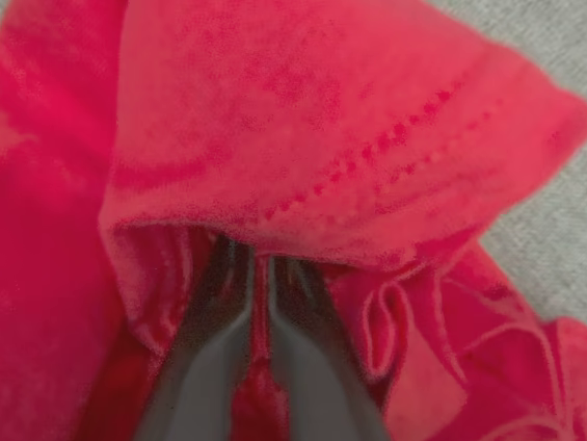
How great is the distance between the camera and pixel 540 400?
0.11 metres

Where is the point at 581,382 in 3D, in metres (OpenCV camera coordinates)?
(0.057, 0.032, 0.109)

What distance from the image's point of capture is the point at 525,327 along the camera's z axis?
0.356ft

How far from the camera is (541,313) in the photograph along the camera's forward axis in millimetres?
111

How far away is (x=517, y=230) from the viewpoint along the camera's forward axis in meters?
0.11

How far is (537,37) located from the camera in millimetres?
113

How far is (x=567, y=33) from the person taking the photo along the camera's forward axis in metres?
0.12

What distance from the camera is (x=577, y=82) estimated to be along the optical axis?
114 mm

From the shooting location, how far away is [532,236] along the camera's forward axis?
0.361ft

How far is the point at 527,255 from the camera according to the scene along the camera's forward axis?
0.360 ft
